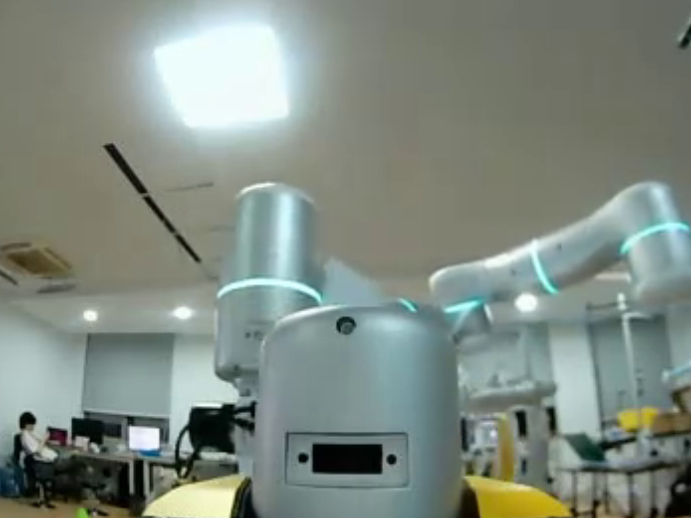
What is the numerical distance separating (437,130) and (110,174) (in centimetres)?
213.6

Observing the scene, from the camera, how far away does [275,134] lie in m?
2.378

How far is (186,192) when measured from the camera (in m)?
2.811

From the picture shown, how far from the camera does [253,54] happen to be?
5.845 ft

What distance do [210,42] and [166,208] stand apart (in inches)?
62.28

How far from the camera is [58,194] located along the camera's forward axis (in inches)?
103.29

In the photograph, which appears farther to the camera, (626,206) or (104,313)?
(104,313)

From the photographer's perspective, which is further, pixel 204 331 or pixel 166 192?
pixel 204 331

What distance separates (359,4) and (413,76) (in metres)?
0.513

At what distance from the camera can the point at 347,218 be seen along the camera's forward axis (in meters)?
3.245

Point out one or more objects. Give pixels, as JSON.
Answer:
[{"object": "probe", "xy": [349, 403]}]

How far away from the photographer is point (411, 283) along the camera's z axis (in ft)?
14.231

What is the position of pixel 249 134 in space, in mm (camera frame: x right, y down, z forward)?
(-560, -735, 2362)

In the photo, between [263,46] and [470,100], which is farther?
[470,100]

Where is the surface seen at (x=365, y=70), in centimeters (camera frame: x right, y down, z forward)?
(9.1, -95.0, 197.3)

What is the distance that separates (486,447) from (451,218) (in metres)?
2.673

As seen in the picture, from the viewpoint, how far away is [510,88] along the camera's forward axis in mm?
2030

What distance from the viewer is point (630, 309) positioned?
13.695 ft
